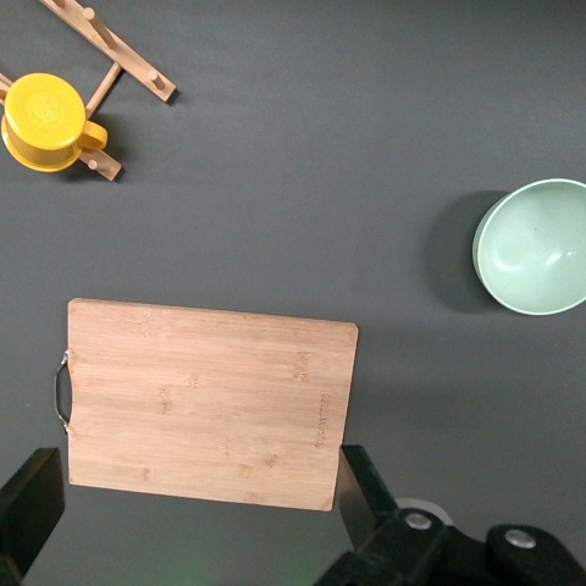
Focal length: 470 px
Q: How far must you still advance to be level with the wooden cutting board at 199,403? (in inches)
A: 15.2 inches
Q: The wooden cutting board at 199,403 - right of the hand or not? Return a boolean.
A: False
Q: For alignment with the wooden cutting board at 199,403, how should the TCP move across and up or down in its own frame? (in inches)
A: Left by 1.1 inches, down by 3.8 inches
